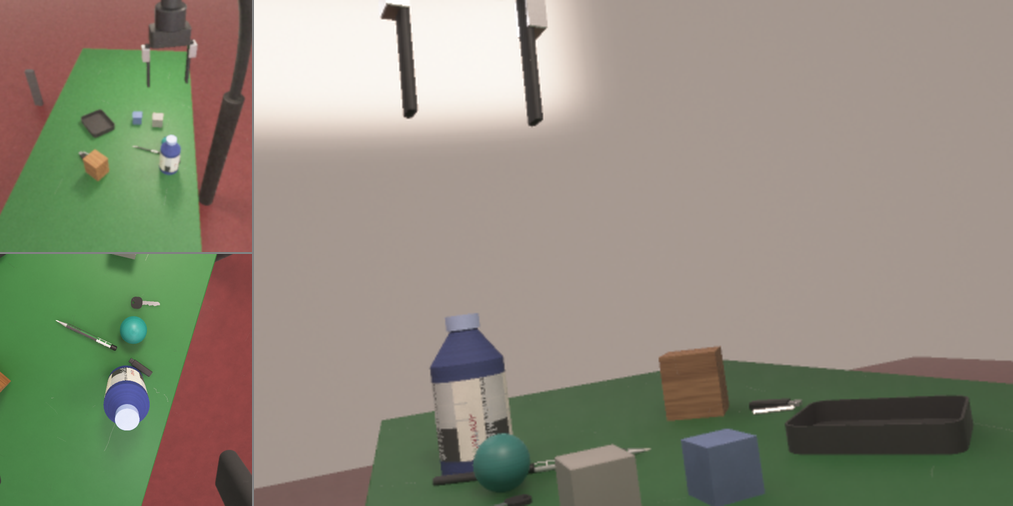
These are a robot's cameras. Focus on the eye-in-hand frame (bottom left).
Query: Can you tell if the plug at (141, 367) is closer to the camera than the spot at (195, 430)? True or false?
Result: True
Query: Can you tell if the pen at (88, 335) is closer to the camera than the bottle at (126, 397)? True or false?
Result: False
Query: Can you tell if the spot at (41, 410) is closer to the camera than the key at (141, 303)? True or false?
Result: False
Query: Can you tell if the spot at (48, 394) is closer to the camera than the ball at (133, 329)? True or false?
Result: False
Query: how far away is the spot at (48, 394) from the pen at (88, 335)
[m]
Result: 0.133 meters
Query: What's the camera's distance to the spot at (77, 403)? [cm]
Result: 42.5 centimeters
